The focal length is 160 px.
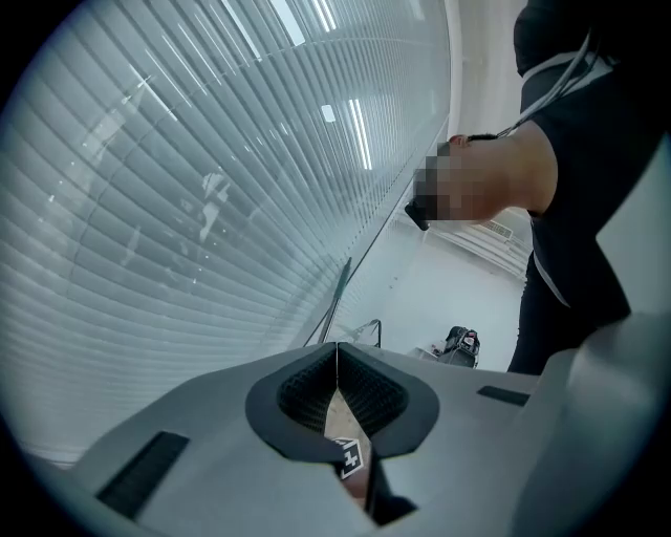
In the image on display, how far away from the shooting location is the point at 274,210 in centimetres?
21.4

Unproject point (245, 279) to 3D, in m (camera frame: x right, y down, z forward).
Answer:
(-0.140, 0.020, 0.229)

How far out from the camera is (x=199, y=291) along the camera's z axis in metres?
0.173

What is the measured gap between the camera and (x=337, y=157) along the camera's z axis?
0.254 m

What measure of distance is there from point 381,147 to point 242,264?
1.357 ft

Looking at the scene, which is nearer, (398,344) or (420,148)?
(420,148)

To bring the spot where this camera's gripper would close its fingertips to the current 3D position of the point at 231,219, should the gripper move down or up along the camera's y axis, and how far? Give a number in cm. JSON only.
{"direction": "up", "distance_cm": 11.2}

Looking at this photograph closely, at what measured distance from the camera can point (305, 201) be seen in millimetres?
253

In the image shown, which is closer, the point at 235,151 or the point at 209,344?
the point at 235,151

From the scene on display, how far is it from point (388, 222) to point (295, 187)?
0.487 m

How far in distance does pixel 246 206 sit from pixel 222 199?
0.032 meters

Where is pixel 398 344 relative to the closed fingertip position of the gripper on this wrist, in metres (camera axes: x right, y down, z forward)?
(0.998, 1.172, 2.137)

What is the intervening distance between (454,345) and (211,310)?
235.5cm

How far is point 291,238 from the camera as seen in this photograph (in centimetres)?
26.9

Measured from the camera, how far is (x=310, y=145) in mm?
202

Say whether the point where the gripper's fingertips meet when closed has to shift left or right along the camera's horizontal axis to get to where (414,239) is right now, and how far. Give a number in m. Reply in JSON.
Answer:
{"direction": "right", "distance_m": 0.821}

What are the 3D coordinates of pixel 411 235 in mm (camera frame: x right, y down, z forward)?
(649, -267, 1253)

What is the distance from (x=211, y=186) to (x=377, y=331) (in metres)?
2.561

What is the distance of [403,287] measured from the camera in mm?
2525

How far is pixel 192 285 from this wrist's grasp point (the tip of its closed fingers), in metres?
0.199

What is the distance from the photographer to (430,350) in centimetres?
207.7

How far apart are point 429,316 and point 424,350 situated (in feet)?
1.844

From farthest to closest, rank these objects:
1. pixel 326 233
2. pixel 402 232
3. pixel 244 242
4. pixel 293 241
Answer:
1. pixel 402 232
2. pixel 326 233
3. pixel 293 241
4. pixel 244 242

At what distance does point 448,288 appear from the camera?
94.40 inches

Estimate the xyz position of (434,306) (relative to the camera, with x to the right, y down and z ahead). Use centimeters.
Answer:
(165.7, 66.6, 234.4)

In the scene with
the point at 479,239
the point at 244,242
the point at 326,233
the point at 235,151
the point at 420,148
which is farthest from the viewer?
the point at 479,239

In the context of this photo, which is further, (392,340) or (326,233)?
(392,340)
